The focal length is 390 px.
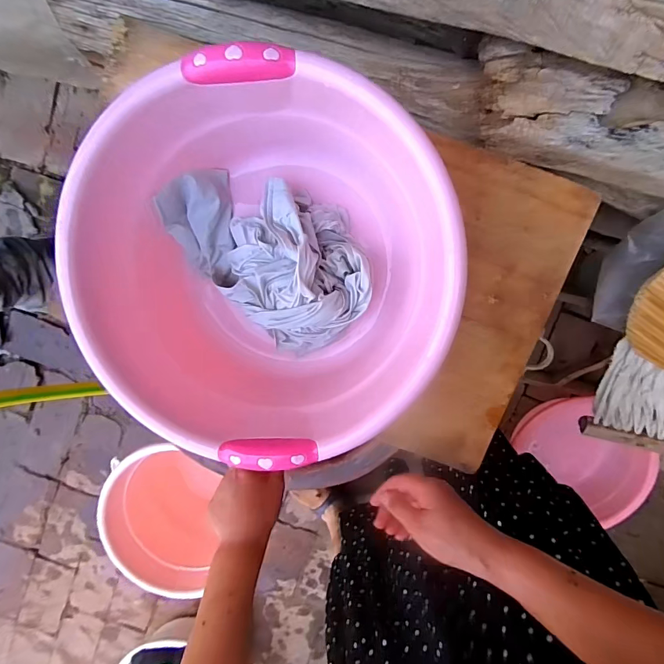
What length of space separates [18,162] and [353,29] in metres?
0.95

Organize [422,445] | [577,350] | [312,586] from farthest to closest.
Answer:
[312,586], [577,350], [422,445]

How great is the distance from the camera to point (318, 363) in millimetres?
554

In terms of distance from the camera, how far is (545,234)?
18.63 inches

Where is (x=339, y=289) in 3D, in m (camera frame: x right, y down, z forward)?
(0.012, -0.054, 0.474)

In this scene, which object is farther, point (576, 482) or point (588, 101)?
point (576, 482)

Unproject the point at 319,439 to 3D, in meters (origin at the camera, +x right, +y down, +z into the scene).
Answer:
(-0.011, 0.110, 0.416)

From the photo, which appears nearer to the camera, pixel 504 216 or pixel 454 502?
pixel 454 502

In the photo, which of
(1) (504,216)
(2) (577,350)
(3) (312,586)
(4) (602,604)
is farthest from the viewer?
(3) (312,586)

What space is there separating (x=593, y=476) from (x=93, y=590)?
1548mm

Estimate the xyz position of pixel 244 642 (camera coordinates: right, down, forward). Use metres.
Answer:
(-0.079, 0.287, 0.389)

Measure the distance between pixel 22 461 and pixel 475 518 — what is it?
4.401 feet

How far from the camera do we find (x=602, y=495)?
103.5 centimetres

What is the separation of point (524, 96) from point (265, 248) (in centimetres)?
33.6

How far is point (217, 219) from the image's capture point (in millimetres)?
505

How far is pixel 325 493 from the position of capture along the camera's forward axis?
105.3cm

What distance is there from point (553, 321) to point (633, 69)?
2.452ft

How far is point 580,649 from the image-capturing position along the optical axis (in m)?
0.31

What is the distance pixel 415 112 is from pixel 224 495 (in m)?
0.54

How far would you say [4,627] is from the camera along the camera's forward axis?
1.44 m

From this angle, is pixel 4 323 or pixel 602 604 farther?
pixel 4 323

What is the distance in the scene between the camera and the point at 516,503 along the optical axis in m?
0.60

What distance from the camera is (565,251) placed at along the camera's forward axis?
481 mm
